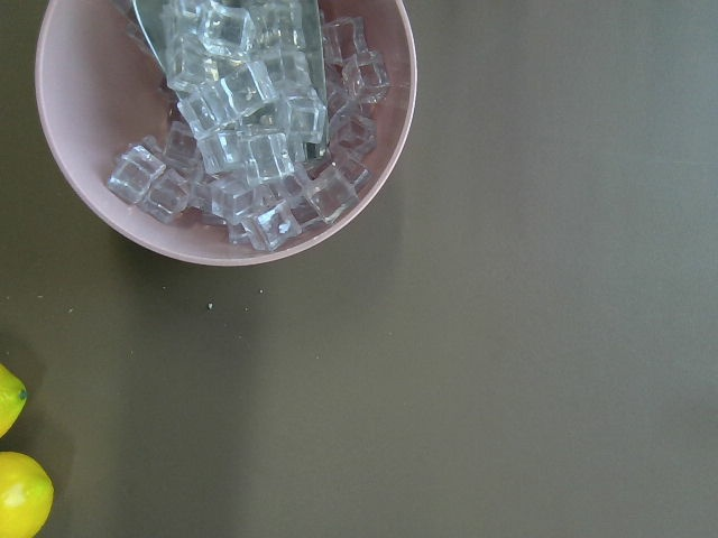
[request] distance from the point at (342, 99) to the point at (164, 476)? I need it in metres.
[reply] 0.287
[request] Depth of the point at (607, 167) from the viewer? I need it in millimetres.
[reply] 367
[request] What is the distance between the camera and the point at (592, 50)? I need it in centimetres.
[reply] 36.6
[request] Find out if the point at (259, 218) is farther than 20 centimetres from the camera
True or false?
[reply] True.
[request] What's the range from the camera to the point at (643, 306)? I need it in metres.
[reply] 0.369
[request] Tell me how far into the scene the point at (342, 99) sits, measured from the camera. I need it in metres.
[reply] 0.316
